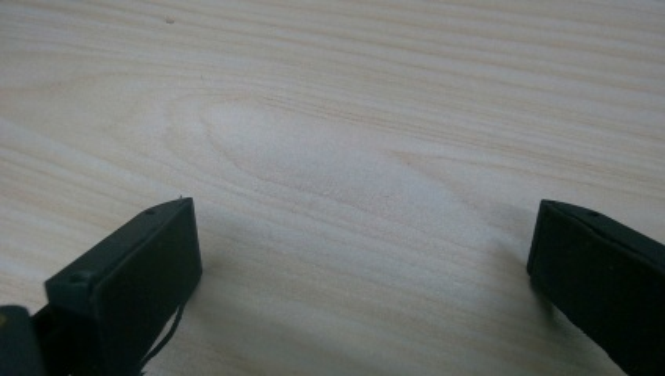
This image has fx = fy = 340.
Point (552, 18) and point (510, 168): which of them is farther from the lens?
point (552, 18)
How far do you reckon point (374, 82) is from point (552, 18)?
about 94 millimetres
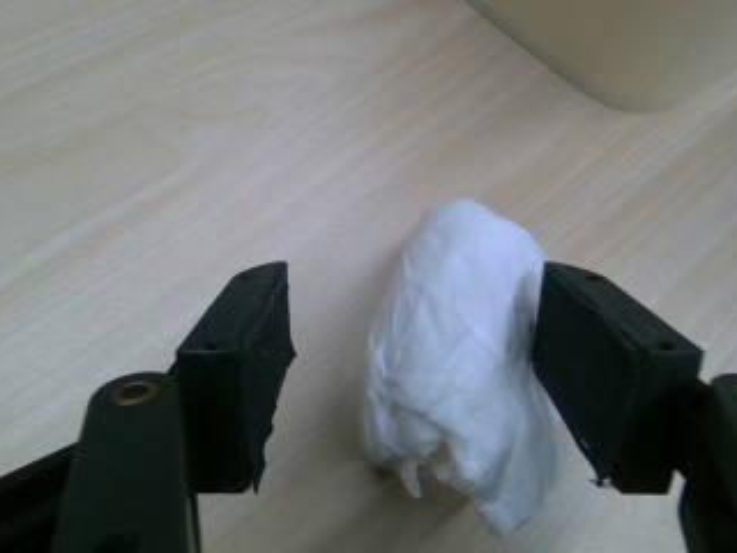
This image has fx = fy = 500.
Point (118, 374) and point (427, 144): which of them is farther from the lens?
point (427, 144)
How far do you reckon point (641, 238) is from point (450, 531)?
about 103 millimetres
